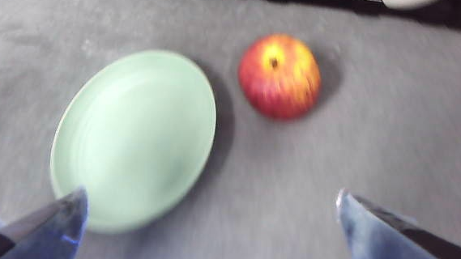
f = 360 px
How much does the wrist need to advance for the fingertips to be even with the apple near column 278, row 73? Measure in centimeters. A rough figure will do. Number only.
19

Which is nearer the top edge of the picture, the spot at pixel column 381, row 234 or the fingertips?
the fingertips

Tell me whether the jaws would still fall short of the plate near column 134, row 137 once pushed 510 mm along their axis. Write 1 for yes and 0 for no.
0

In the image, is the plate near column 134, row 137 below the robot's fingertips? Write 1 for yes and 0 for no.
0

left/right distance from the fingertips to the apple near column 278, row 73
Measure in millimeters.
right by 54

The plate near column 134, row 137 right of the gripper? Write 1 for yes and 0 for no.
0

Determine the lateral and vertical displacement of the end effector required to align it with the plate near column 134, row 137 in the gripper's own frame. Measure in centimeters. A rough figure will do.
left by 9 / down by 9

